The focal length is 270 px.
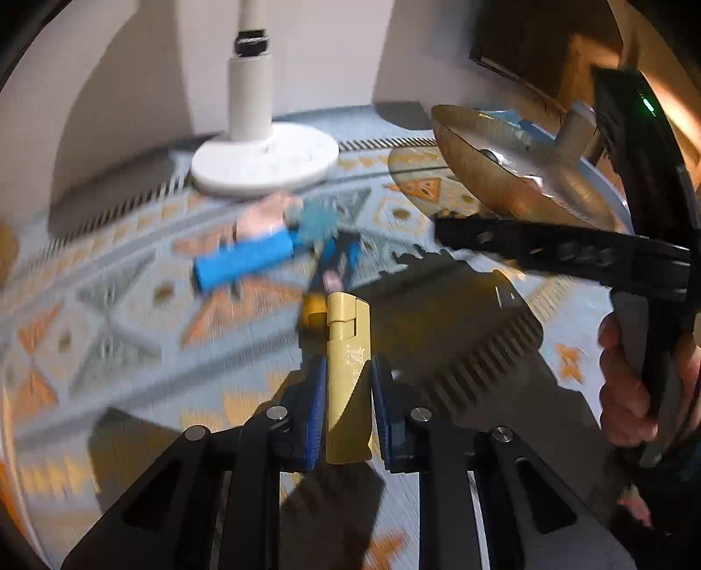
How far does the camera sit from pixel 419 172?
284 mm

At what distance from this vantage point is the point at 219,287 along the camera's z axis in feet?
0.522

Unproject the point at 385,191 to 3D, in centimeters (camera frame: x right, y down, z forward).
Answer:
(3.7, -9.8, 24.7)

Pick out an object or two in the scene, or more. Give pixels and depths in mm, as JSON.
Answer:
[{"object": "yellow bar", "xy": [348, 372], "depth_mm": 114}]

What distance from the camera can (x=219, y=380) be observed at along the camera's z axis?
126mm

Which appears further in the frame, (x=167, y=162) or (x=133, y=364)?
(x=167, y=162)

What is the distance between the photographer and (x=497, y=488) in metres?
0.048

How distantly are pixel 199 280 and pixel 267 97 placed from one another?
21.0 centimetres

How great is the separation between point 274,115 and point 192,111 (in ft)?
0.377

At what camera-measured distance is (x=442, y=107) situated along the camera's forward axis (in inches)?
10.56

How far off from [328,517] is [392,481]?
3.6 centimetres

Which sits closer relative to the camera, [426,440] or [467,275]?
[426,440]

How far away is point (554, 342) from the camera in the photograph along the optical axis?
0.554 ft

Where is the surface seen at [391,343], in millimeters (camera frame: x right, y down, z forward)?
(25, 30, 154)

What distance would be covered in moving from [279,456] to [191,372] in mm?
91

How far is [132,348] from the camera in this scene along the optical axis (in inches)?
4.90

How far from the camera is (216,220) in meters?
0.195

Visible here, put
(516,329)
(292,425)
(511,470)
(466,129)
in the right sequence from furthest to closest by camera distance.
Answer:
(466,129), (516,329), (292,425), (511,470)
